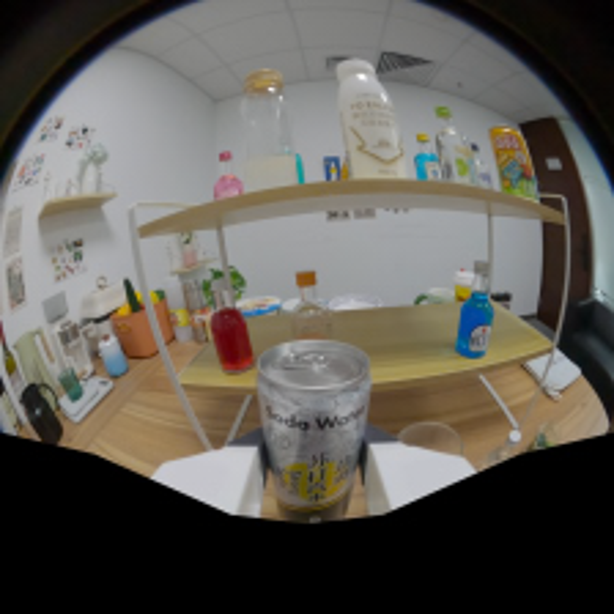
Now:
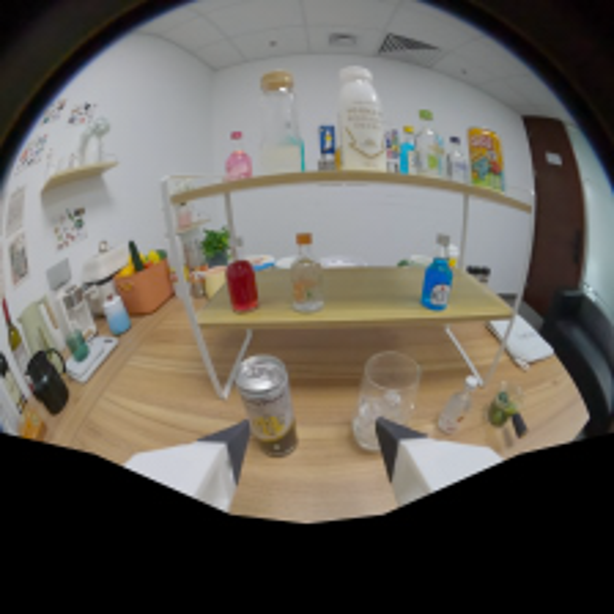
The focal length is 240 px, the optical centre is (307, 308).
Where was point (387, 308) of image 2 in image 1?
[417, 361]
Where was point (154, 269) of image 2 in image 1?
[153, 311]
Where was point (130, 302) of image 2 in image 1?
[127, 344]
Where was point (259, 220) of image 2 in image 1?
[267, 259]
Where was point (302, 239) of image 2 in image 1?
[305, 280]
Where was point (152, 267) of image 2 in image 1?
[149, 308]
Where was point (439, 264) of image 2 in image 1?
[479, 300]
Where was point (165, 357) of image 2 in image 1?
[160, 408]
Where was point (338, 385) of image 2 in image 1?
hidden
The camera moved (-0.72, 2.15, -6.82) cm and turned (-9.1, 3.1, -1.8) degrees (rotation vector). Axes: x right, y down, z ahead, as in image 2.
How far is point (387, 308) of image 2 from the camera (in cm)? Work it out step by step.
Same point in image 1: (417, 361)
Lens distortion: too large to triangulate
Depth ≈ 30.3 cm
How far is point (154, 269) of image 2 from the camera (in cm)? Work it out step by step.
Same point in image 1: (153, 311)
Lens distortion: too large to triangulate
Depth ≈ 65.4 cm
